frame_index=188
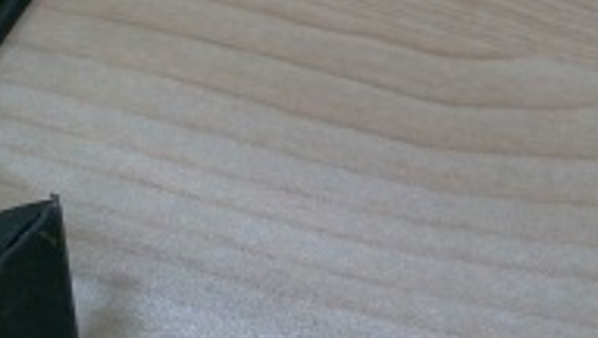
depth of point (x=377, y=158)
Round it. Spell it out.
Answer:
Eleven centimetres
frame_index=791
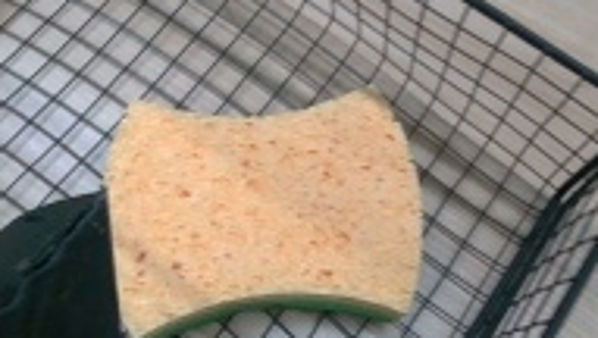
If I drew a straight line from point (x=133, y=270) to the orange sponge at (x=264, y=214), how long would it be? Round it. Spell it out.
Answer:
Four centimetres
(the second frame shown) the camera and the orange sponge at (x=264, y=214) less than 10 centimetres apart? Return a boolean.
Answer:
False
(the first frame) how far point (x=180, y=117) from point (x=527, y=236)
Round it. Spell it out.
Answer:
Six centimetres
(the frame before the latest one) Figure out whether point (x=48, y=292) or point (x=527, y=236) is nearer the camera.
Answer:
Point (x=48, y=292)
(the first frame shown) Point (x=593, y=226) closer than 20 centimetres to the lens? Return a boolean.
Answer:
True
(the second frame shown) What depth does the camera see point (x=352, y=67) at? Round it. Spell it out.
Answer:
Twenty-six centimetres
